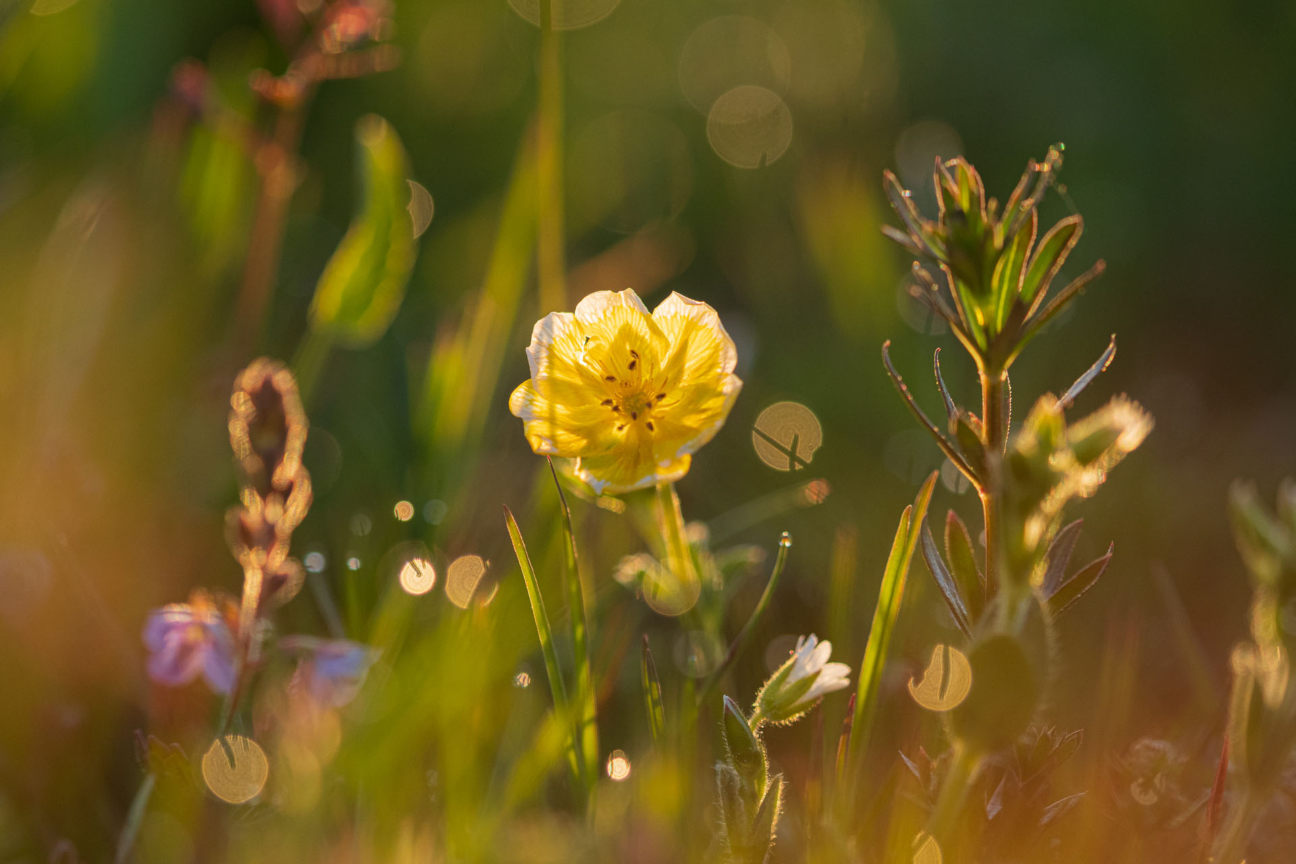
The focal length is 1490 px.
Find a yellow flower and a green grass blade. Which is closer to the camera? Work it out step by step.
Yellow flower: pixel (628, 387), depth ~ 13.6 cm
Green grass blade: pixel (580, 648), depth ~ 11.5 cm
Compare the depths: 11.5 < 13.6
Closer to the camera: green grass blade
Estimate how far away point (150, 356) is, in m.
0.198
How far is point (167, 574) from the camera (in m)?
0.167
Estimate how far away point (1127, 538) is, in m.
0.185
